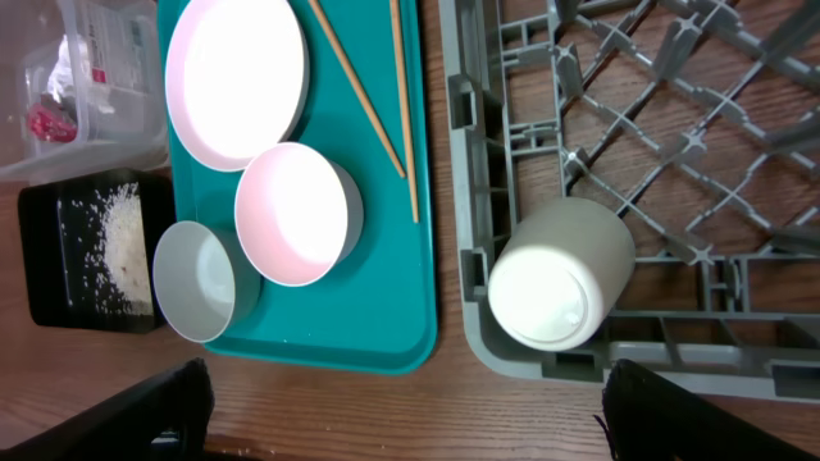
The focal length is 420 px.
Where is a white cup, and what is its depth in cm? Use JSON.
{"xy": [206, 277], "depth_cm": 45.8}
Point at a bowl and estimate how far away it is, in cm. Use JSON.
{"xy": [300, 210], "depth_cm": 38.9}
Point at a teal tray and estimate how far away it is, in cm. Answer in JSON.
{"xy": [351, 322], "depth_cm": 38.4}
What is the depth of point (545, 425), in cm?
31.8
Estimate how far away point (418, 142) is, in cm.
33.5
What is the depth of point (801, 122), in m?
0.22
